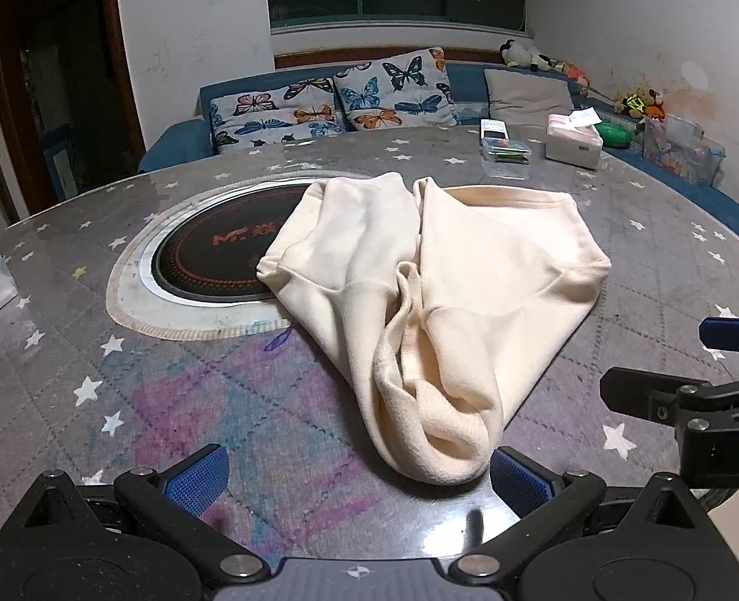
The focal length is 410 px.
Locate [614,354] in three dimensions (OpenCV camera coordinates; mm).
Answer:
(158, 30, 227)

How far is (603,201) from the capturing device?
1.411 feet

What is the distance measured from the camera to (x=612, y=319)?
254 millimetres

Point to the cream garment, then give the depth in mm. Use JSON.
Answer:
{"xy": [446, 294], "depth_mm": 221}

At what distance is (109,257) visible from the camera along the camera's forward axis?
371mm

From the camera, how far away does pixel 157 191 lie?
52.6cm

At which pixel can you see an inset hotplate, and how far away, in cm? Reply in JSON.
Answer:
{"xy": [210, 261], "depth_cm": 34.8}

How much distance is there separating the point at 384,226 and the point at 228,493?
189 mm

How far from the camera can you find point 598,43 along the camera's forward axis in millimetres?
2036

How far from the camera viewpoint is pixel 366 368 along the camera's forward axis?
184 mm

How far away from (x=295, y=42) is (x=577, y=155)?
230.0 centimetres

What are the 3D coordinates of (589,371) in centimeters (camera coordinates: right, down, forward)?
(13.3, 3.9, 21.7)

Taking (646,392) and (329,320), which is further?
(329,320)

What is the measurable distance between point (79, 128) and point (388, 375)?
3.98 metres

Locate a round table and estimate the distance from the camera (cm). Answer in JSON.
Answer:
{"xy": [57, 359], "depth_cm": 24.5}

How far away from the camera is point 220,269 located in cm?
33.3

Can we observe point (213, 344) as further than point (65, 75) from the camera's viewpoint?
No

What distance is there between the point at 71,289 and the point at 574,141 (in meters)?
0.67

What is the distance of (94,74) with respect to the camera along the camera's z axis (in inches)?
98.82

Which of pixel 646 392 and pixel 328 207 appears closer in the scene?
pixel 646 392
